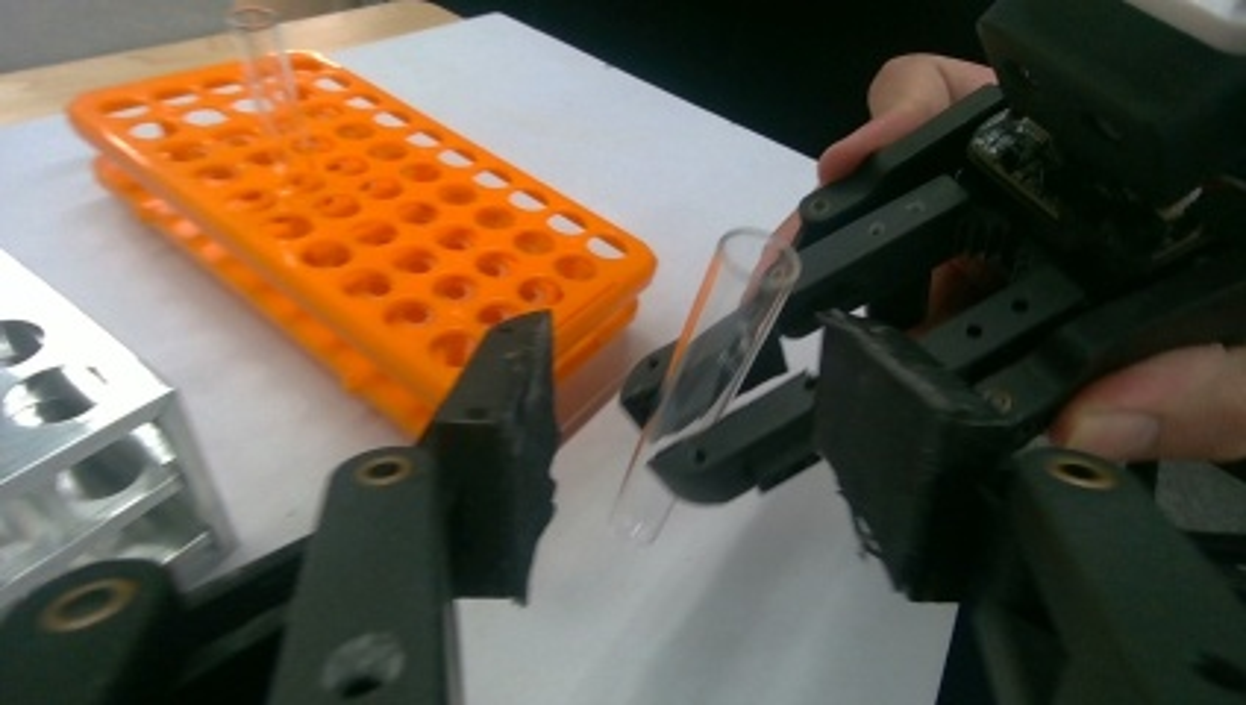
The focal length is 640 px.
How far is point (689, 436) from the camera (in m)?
0.134
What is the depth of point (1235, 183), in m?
0.113
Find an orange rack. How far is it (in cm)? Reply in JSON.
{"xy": [383, 236], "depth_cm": 25.9}
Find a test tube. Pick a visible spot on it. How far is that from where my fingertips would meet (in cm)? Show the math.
Where the fingertips would meet: pixel (679, 364), depth ~ 11.2 cm
Test tube: pixel (753, 265), depth ~ 11.0 cm
Ahead = object depth - fingertip depth = 11.0 - 11.2 = -0.2 cm
Right of the fingertips ~ 1.3 cm
Down from the fingertips ~ -1.7 cm
Distance = sqrt(ahead**2 + right**2 + down**2) = sqrt((-0.2)**2 + 1.3**2 + (-1.7)**2) = 2.1 cm
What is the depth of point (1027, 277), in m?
0.129
